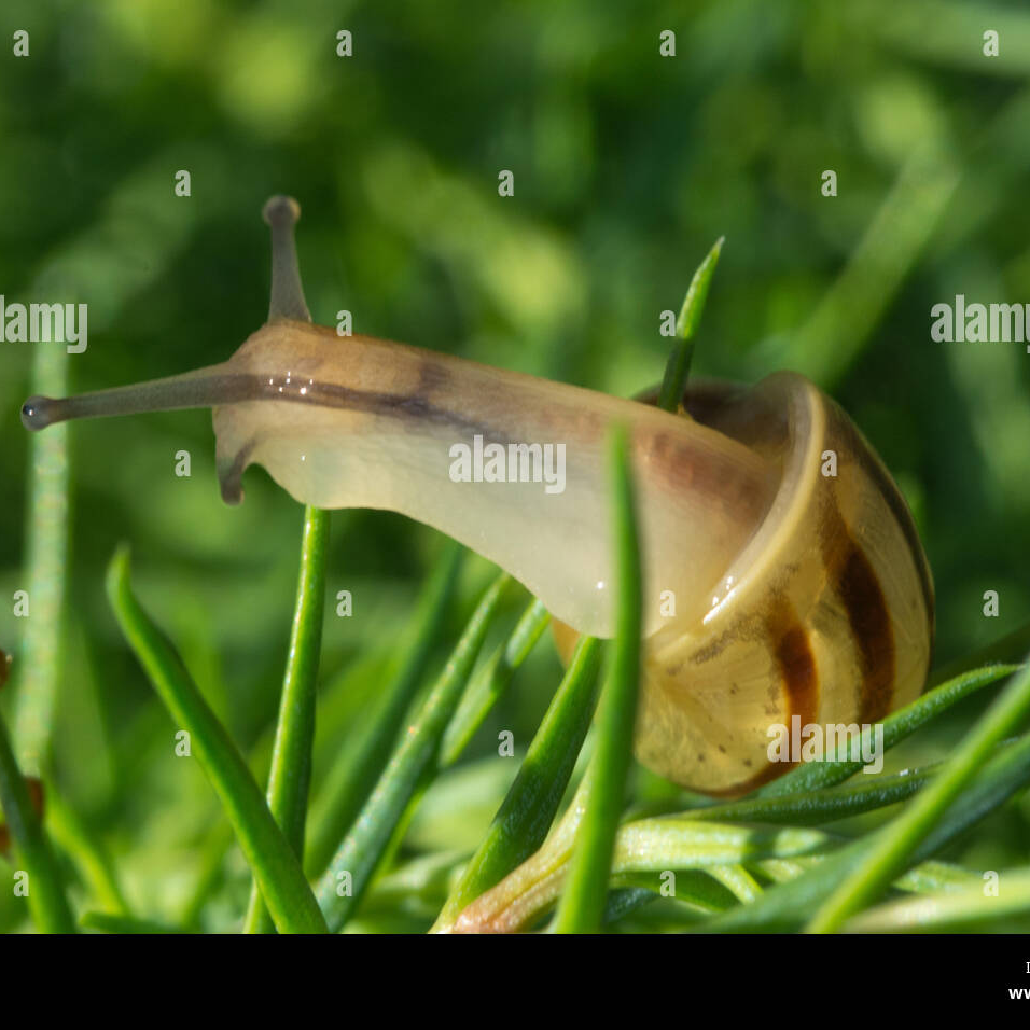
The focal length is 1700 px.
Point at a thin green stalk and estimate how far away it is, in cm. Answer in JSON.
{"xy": [610, 717], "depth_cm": 7.2}
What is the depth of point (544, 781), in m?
0.088
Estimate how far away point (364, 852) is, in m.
0.092
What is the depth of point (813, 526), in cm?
10.4
